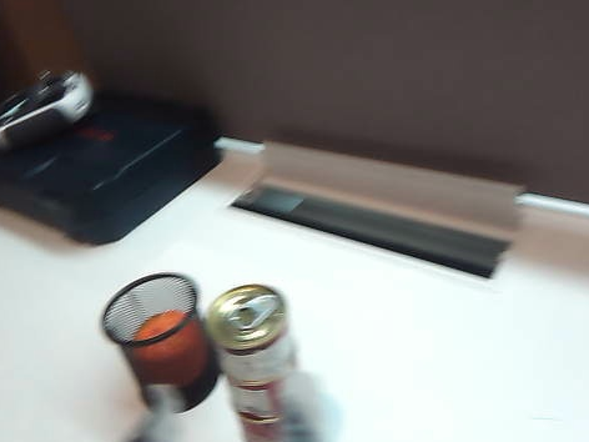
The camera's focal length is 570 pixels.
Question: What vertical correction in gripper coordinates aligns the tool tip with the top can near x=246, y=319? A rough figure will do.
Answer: The gripper should go 0.18 m down.

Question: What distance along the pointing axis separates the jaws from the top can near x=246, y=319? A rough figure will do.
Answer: That'd be 0.21 m.

